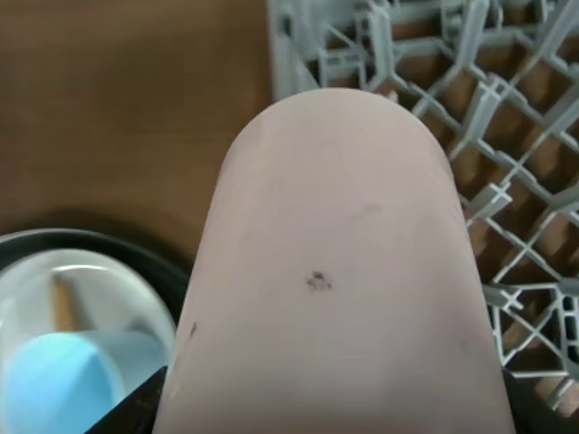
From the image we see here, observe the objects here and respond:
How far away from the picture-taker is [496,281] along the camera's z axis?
11.57 inches

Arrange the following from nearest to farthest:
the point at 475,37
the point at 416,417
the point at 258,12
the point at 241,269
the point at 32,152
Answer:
the point at 416,417 → the point at 241,269 → the point at 475,37 → the point at 258,12 → the point at 32,152

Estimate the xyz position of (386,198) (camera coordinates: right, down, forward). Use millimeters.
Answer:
(19, -4, 88)

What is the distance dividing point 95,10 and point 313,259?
0.420 m

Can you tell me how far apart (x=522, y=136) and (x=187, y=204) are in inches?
9.96

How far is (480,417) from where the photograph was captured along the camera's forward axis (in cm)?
6.5

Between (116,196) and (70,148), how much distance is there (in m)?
0.061

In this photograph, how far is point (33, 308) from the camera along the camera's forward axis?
38.5 centimetres

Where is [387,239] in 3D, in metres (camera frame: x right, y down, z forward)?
(0.017, 0.004, 0.081)

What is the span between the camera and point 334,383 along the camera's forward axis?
63 mm

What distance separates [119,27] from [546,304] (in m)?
0.396

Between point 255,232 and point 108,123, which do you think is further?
point 108,123

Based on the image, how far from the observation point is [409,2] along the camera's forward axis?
325mm

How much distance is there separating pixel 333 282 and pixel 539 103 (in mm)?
300

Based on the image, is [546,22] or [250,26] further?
[250,26]

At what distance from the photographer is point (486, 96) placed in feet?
0.778

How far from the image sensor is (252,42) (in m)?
0.376

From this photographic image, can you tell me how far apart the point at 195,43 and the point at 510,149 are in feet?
0.852

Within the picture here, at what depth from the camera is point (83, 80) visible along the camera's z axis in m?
0.410

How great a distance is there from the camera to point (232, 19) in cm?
38.3

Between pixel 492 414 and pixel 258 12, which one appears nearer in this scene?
pixel 492 414

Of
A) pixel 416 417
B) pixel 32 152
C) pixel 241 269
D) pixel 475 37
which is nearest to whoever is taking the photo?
pixel 416 417

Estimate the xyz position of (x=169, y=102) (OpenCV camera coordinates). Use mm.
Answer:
(-95, -93, 388)
